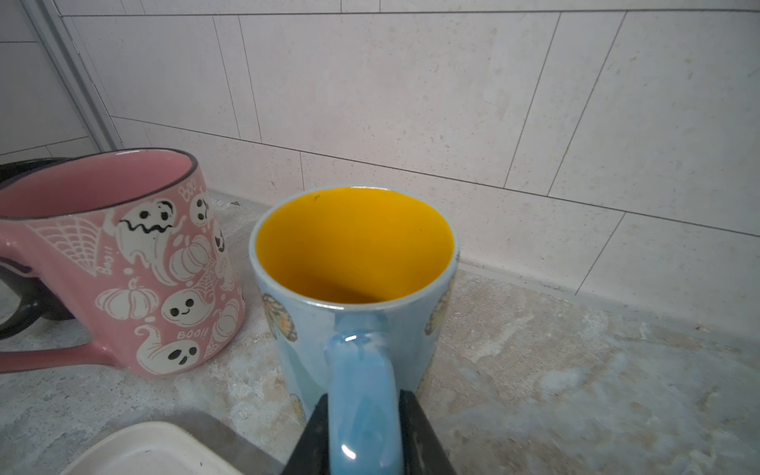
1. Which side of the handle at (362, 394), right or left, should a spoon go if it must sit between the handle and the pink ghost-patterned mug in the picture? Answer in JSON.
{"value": "left"}
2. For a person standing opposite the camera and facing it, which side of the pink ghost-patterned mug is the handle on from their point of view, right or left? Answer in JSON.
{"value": "left"}
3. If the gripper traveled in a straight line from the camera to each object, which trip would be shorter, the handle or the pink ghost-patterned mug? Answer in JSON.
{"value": "the handle"}
